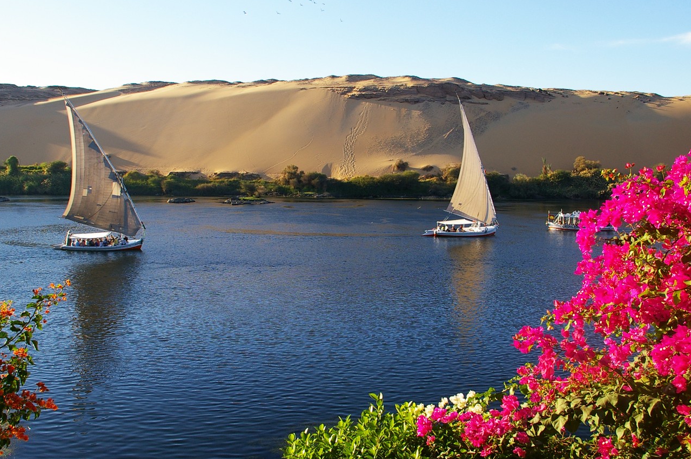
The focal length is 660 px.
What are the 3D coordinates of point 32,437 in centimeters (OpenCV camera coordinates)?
(-645, 430, 1331)

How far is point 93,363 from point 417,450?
13316 mm

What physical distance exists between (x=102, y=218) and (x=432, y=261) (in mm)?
19404

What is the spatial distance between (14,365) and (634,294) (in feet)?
20.0

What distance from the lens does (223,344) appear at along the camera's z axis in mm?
19626

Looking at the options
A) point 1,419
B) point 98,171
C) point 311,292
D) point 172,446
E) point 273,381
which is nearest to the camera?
point 1,419

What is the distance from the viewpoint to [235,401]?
15.2 metres

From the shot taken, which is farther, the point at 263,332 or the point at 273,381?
the point at 263,332

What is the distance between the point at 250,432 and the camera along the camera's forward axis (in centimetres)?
1354

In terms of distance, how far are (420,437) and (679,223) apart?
3523 millimetres

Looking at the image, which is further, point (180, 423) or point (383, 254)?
point (383, 254)

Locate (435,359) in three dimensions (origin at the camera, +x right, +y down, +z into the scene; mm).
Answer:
(2478, 3609, 18303)

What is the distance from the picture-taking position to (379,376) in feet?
54.9

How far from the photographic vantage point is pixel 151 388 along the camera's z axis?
52.3 ft

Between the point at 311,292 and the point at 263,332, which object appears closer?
the point at 263,332

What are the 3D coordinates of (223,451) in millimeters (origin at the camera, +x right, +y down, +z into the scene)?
(-2364, 4329, 12687)

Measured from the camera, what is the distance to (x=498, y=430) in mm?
6777

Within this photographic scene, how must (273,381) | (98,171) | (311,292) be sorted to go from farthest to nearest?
(98,171) → (311,292) → (273,381)

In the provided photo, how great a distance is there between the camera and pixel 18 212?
59.2 metres

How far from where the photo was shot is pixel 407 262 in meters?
35.9

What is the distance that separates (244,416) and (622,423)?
10034 millimetres

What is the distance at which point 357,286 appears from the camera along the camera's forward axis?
28979mm

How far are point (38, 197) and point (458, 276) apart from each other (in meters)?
62.9
